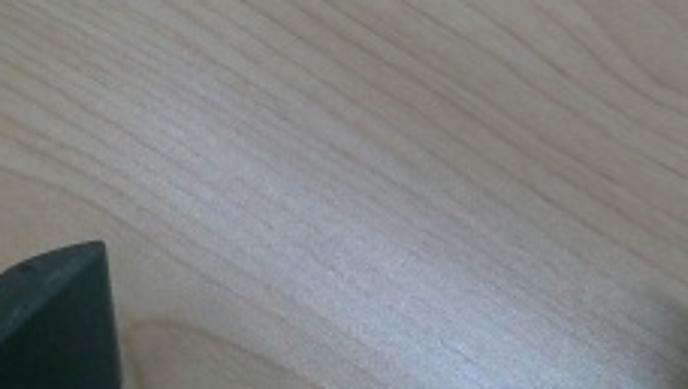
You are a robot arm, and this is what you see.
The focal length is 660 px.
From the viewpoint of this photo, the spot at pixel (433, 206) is 11.2 centimeters away.
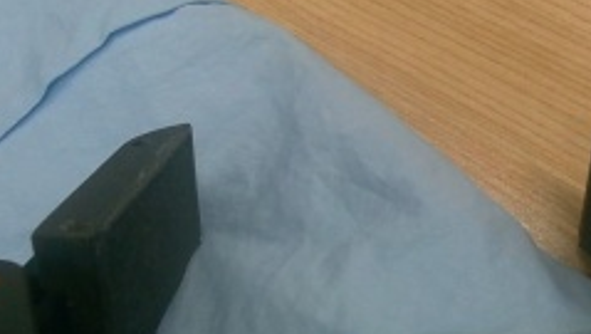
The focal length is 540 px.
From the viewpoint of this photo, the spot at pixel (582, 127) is 10.9 centimeters away.
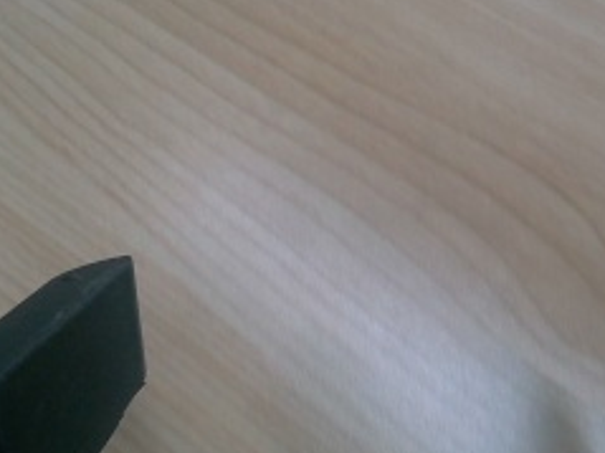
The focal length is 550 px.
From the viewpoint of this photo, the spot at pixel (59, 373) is 6.9 centimeters away.
